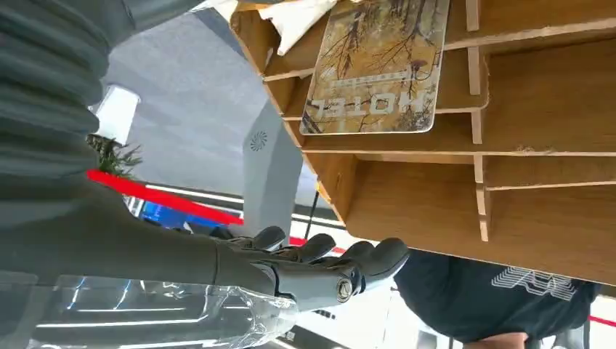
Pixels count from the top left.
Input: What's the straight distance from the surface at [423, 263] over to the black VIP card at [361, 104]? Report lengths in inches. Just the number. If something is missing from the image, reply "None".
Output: None
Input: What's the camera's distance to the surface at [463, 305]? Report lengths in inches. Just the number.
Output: 27
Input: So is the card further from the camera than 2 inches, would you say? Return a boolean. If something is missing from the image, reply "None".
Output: True
